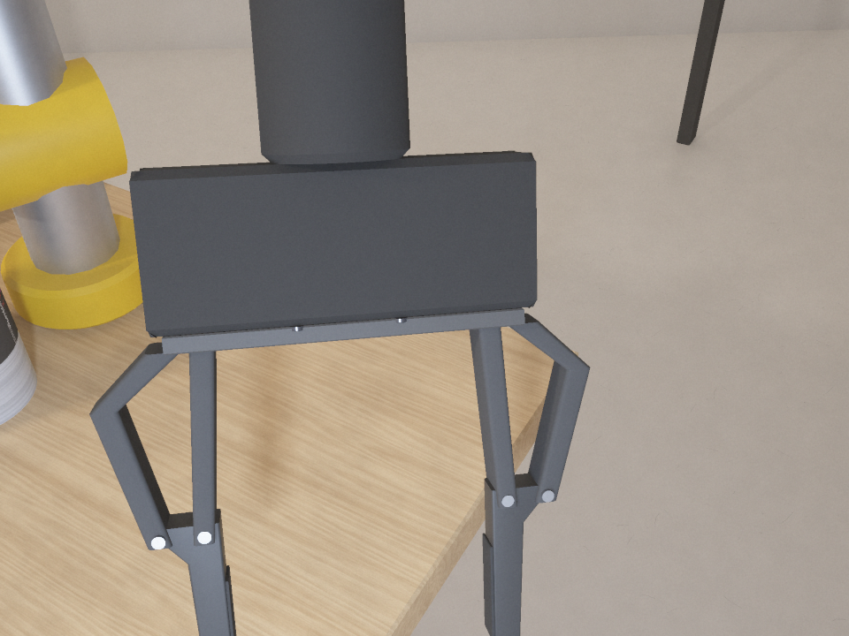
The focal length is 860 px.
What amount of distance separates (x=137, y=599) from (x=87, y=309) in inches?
9.00

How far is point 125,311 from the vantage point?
0.608 metres

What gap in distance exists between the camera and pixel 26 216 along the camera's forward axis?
1.856 ft

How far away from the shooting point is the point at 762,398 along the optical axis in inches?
66.19

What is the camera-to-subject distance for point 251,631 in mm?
425

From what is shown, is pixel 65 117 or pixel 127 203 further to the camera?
pixel 127 203

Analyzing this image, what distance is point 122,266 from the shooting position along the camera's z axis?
60.0 cm

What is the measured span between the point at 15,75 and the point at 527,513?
406 millimetres

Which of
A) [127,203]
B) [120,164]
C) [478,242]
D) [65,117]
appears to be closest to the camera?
[478,242]

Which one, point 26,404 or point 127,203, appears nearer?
point 26,404

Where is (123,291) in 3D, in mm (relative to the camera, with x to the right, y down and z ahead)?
(-210, -19, 599)

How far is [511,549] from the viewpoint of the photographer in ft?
1.034

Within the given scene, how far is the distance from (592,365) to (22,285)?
1.333 m

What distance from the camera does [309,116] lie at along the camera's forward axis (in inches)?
9.95

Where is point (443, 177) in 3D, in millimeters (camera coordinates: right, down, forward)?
(6, -45, 274)

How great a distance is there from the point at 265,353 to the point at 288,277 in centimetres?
31.8

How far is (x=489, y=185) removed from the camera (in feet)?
0.910

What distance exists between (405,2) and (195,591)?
2.895 m

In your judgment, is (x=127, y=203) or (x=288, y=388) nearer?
(x=288, y=388)

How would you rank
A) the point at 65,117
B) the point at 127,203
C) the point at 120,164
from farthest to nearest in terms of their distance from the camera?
the point at 127,203 → the point at 120,164 → the point at 65,117

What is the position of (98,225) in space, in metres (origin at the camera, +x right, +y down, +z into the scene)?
(-0.223, -0.063, 0.588)

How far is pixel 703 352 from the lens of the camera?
1786 mm

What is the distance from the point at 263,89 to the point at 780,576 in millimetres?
1368
